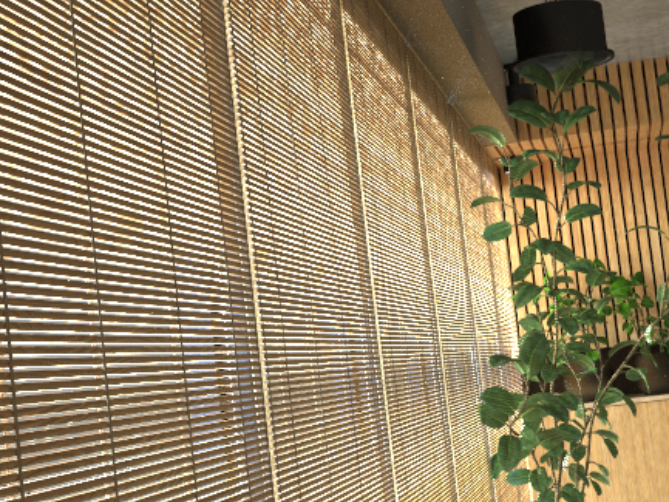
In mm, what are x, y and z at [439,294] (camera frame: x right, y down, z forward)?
(473, 194, 6135)

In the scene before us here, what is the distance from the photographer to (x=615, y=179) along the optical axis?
1002 centimetres

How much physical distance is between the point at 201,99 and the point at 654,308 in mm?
7538

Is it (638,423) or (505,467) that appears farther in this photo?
(638,423)

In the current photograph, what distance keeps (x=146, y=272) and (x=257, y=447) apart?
2.22 feet

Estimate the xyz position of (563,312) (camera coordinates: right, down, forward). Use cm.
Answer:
(142, 38, 843)

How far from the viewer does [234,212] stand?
2975 mm

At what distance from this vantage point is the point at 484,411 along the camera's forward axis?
706cm

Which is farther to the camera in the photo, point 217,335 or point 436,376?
point 436,376

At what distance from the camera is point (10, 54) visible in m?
1.96

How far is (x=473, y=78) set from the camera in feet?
22.7

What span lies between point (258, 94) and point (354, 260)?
106cm

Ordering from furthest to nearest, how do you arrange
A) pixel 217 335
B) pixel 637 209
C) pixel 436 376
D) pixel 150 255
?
pixel 637 209, pixel 436 376, pixel 217 335, pixel 150 255

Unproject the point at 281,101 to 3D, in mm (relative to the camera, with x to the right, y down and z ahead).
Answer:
(-134, -387, 3551)

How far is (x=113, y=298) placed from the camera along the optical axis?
2223mm

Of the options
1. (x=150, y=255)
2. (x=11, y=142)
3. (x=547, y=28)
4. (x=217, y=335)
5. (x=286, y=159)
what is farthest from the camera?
(x=547, y=28)

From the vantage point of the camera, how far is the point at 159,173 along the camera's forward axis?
8.32 feet

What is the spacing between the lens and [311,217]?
12.2ft

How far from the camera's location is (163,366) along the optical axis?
2.41 m

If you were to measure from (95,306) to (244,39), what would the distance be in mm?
1271

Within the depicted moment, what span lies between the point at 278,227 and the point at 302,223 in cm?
25

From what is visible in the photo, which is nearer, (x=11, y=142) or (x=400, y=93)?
(x=11, y=142)

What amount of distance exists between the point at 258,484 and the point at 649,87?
6.50 m
